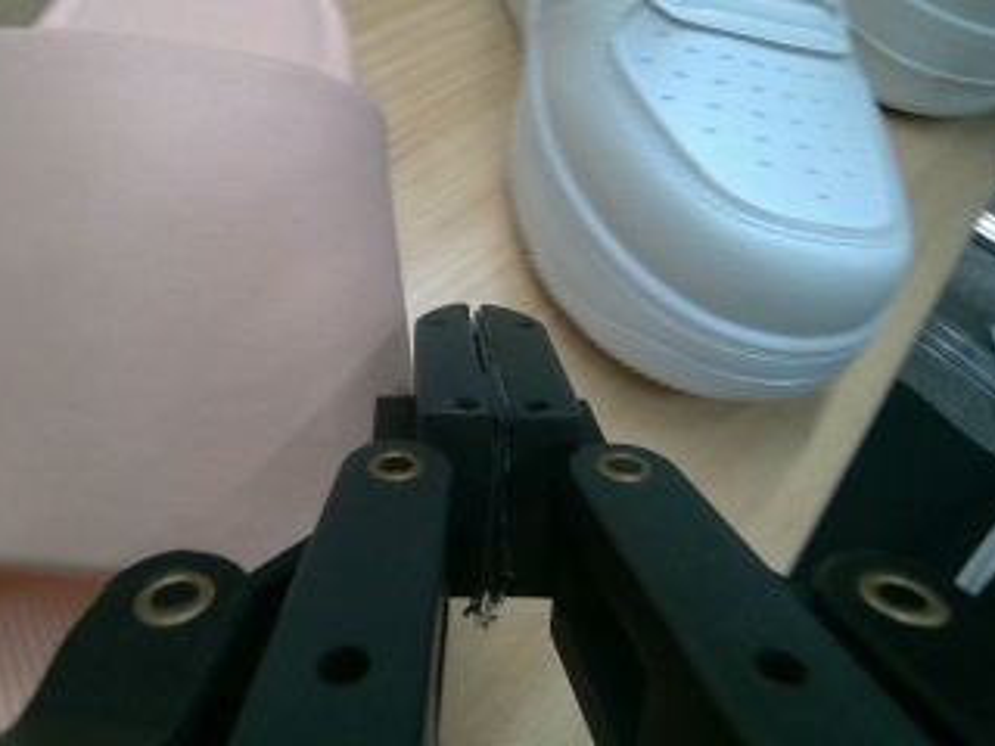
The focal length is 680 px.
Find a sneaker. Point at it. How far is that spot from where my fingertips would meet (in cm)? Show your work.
Where the fingertips would meet: at (458, 344), depth ≈ 10.8 cm
Sneaker: at (716, 219), depth ≈ 14.5 cm
Ahead = object depth - fingertip depth = 14.5 - 10.8 = 3.7 cm
Right of the fingertips ≈ 5.7 cm
Down from the fingertips ≈ -2.9 cm
Total distance = sqrt(ahead^2 + right^2 + down^2) = sqrt(3.7^2 + 5.7^2 + (-2.9)^2) = 7.4 cm
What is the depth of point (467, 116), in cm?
23.0
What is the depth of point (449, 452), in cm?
8.4
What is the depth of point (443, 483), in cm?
7.3
